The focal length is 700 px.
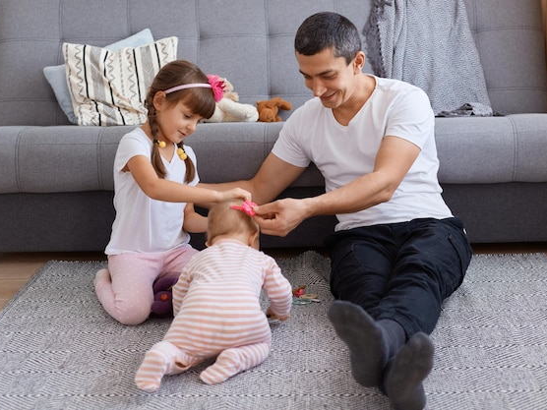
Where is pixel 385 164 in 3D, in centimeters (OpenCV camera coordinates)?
(29, -11, 185)

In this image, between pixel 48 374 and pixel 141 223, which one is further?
pixel 141 223

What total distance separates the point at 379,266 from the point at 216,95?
658 millimetres

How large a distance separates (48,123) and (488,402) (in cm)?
215

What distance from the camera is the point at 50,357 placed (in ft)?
5.56

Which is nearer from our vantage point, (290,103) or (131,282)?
(131,282)

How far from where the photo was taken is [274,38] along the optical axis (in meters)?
2.98

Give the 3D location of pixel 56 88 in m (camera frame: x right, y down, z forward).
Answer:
(-0.88, -0.47, 2.83)

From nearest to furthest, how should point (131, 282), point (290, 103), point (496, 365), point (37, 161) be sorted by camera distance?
point (496, 365), point (131, 282), point (37, 161), point (290, 103)

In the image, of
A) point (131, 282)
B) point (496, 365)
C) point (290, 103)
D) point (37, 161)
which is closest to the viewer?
point (496, 365)

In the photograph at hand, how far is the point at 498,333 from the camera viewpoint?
5.81 ft

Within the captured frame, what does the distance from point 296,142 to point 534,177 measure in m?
0.81

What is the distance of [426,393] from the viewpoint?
148 centimetres

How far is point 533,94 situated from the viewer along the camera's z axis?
2.95m

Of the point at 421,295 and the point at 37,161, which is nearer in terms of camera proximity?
the point at 421,295

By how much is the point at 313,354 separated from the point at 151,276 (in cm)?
56

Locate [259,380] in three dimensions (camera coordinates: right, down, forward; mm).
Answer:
(-32, 389, 1548)

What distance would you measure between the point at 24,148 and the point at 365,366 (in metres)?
1.49

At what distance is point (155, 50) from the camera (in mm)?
2816

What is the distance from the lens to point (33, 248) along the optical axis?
2.42m

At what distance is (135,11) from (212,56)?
389 mm

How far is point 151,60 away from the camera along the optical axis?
9.16 ft

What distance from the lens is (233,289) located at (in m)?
1.58
